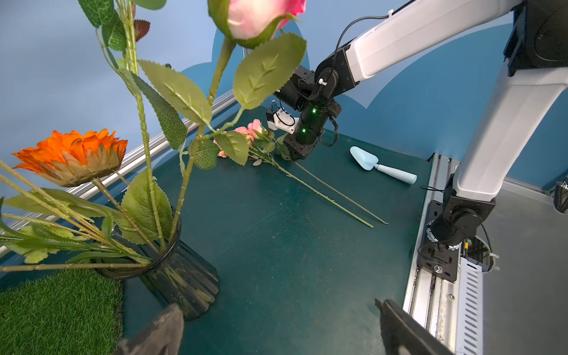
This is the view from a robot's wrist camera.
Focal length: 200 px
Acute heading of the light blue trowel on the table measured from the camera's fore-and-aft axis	62 deg
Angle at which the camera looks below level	47 deg
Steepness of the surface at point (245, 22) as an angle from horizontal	73 deg
